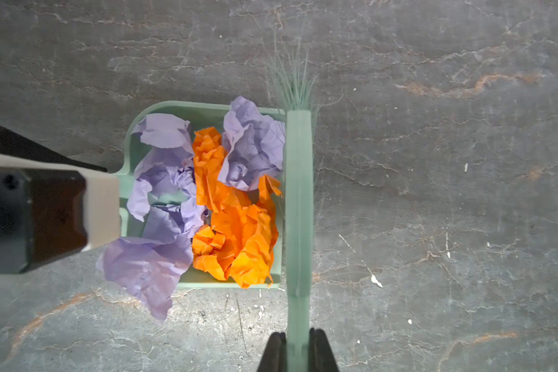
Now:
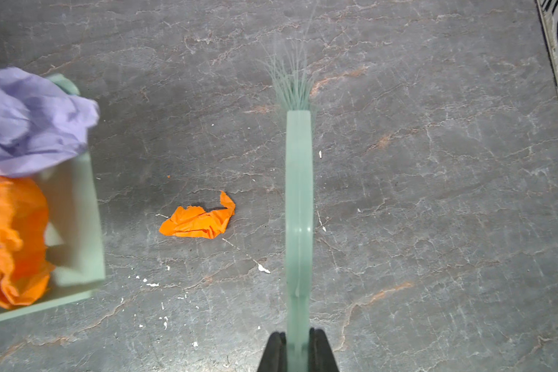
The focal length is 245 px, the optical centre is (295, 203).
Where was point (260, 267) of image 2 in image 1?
[373, 278]
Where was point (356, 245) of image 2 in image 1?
[475, 282]
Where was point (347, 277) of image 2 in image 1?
[458, 312]
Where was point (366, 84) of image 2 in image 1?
[536, 97]
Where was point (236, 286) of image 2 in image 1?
[344, 292]
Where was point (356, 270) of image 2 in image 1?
[468, 307]
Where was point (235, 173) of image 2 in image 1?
[369, 161]
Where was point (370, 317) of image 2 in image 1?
[468, 358]
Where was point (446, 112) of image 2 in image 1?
out of view
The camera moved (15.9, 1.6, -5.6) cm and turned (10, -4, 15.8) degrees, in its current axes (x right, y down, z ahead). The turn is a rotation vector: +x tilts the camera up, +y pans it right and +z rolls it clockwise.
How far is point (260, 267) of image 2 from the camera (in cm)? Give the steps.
Match in image 1: (373, 278)
Lens distortion: small
Corrected for the turn = (373, 278) rotated by (-10, 4, -15.8) degrees = (424, 301)
Disparity in x = 424 - 260 = 164 px
Pixels from centre = 424 - 295 = 129 px
Depth = (focal length * move right - pixels from centre * move ahead) / disparity = (245 * 15.9 - 129 * (-5.6)) / 164 = (3895.5 - (-722.4)) / 164 = 4617.9 / 164 = 28.2 cm
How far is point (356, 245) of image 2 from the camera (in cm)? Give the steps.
Match in image 1: (475, 282)
Lens distortion: small
Corrected for the turn = (475, 282) rotated by (-10, 4, -15.8) degrees = (538, 276)
Disparity in x = 538 - 356 = 182 px
Pixels from centre = 538 - 295 = 243 px
Depth = (focal length * move right - pixels from centre * move ahead) / disparity = (245 * 15.9 - 243 * (-5.6)) / 182 = (3895.5 - (-1360.8)) / 182 = 5256.3 / 182 = 28.9 cm
